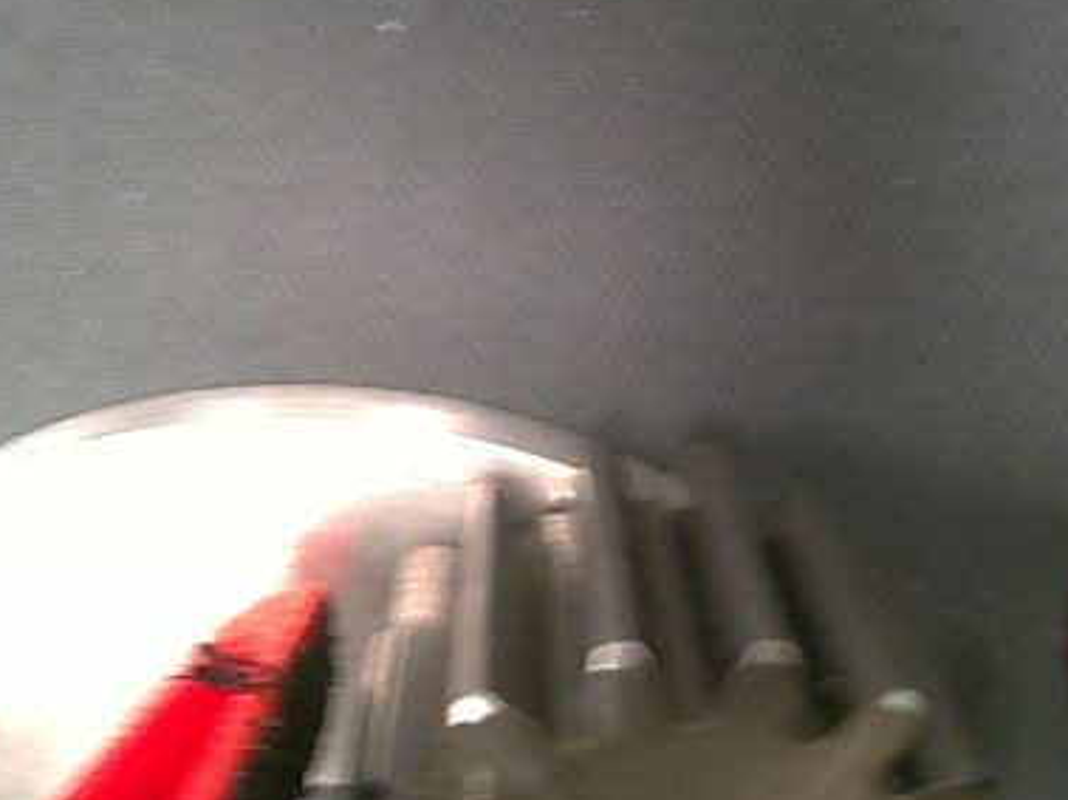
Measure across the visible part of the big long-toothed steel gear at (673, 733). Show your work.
True size ≈ 4.3 cm
Endpoints: (363, 733), (959, 733)
Size in pixels = 959 - 363 = 596 px
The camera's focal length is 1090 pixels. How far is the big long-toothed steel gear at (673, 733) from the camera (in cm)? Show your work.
Depth = focal length × true size / size in pixels = 1090 × 4.3 / 596 = 7.9 cm
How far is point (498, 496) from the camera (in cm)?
10.3
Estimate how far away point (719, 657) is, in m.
0.077
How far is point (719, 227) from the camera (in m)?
0.101
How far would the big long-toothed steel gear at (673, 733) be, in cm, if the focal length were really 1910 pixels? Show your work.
Depth = focal length × true size / size in pixels = 1910 × 4.3 / 596 = 13.8 cm
